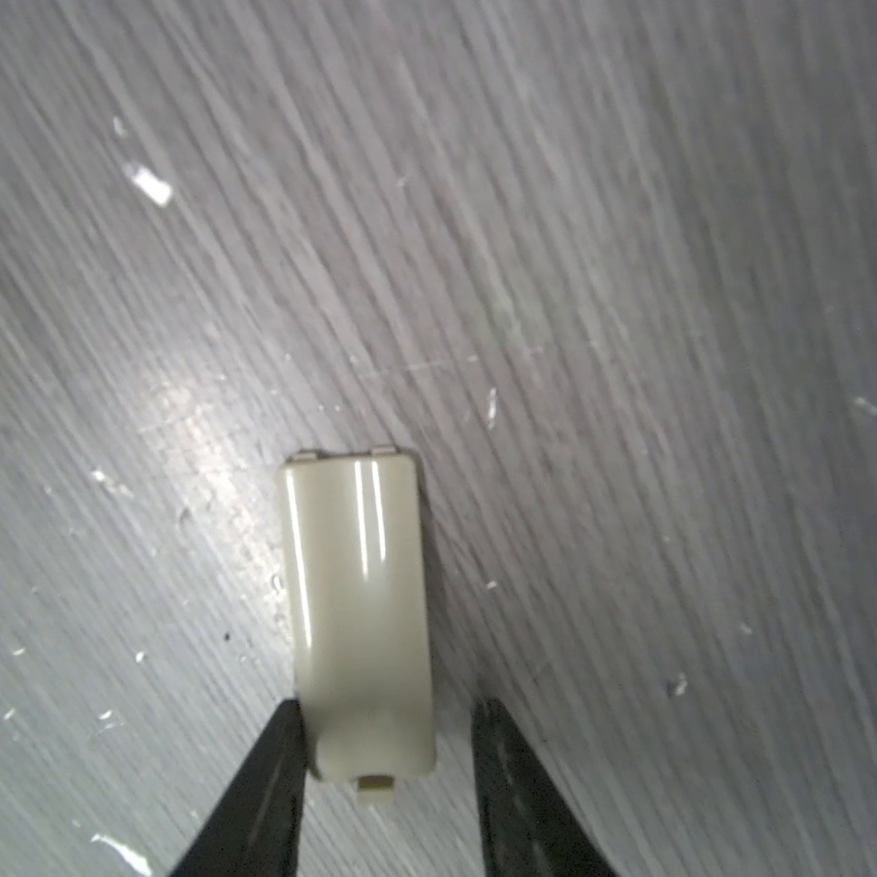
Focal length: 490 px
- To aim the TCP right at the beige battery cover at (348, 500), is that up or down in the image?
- It's up.
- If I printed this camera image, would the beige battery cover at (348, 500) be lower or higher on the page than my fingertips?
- The beige battery cover at (348, 500) is higher in the camera image.
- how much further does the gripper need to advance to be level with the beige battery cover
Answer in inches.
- The beige battery cover: 0.3 inches.
